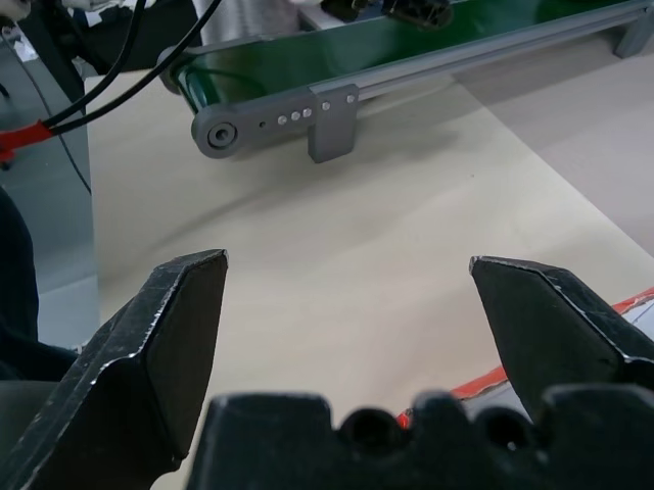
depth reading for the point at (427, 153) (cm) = 36.4
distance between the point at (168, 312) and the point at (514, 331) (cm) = 6.9
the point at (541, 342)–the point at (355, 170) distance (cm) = 28.2
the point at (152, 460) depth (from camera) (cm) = 6.6
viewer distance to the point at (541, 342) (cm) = 7.7
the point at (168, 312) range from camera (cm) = 6.6
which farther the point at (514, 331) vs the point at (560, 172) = point at (560, 172)
